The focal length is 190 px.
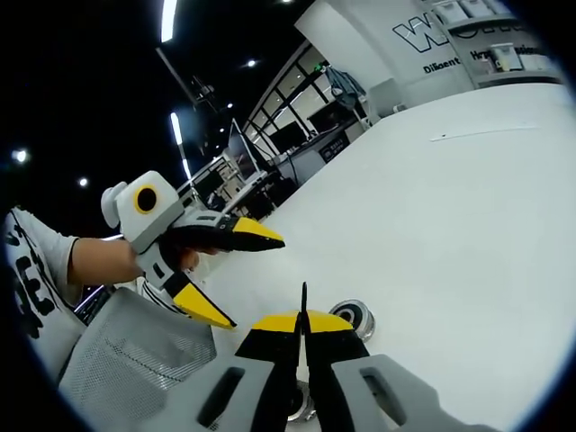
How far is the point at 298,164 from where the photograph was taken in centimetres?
226.3

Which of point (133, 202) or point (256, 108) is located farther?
point (256, 108)

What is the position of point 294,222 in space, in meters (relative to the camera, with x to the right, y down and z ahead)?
(-0.004, 0.004, 0.444)

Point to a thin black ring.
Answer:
(304, 296)

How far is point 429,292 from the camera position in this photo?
0.397 ft

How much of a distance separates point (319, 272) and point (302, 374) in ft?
0.446

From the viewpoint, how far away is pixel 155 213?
6.07 inches

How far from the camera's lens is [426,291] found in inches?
4.89

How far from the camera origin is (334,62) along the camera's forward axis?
181.3 centimetres

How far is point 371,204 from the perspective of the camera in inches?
11.54

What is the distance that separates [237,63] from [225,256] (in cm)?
364.0

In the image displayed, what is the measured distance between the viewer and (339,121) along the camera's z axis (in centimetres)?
225.4

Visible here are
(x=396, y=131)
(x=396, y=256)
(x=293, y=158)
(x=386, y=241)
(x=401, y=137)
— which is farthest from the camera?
(x=293, y=158)

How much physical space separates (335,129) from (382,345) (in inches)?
91.09

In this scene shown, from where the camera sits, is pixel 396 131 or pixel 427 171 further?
pixel 396 131

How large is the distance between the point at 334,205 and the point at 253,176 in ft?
1.523

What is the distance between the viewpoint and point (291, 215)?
19.77 inches

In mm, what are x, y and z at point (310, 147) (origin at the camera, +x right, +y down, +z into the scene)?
(161, -827, 2010)
